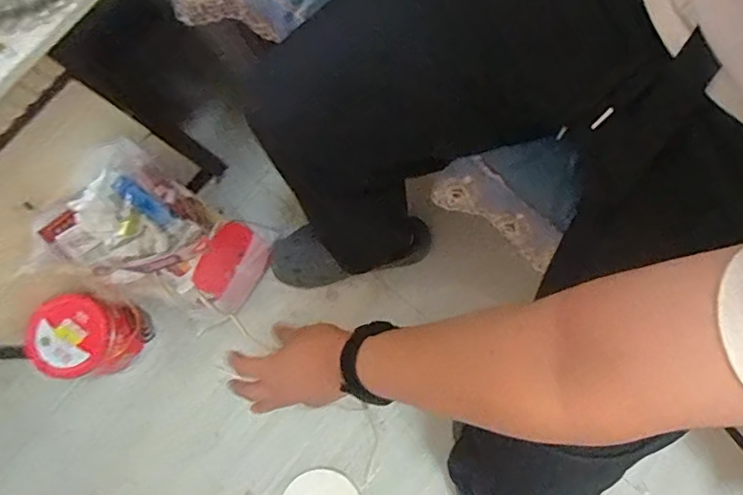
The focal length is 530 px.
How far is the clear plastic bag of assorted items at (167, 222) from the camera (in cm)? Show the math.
Edge pixels: (41, 213), (259, 282)
True size ≈ 36.8 cm
Apparent size = √((259 - 41)² + (282 - 213)²) = 229 px
Distance from the camera = focal length × true size / apparent size = 530 × 36.8 / 229 = 85.2 cm
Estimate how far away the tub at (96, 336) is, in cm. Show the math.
Edge pixels: (25, 336), (154, 336)
True size ≈ 21.5 cm
Apparent size = 154 - 25 = 129 px
Distance from the camera = focal length × true size / apparent size = 530 × 21.5 / 129 = 88.3 cm
